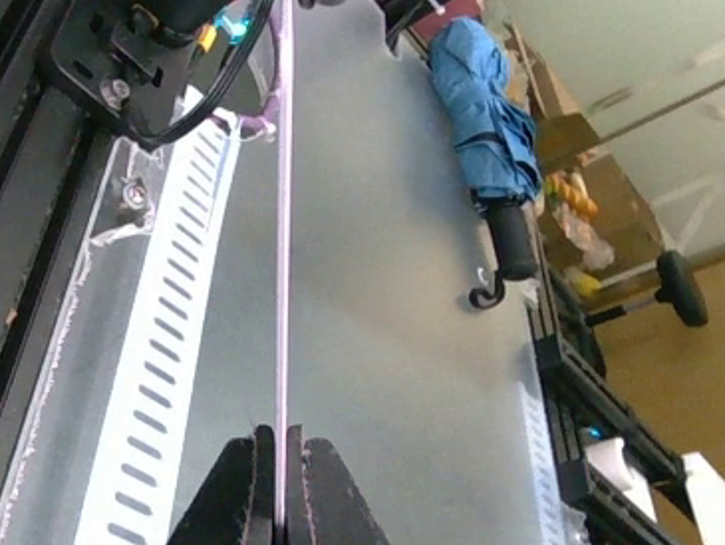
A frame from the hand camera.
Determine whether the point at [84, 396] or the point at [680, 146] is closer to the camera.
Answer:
the point at [84, 396]
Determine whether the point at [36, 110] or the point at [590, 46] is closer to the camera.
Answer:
the point at [36, 110]
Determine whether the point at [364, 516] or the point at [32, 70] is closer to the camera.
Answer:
the point at [364, 516]
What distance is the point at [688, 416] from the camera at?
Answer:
346.4 cm
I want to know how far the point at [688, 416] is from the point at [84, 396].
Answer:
353.6 cm
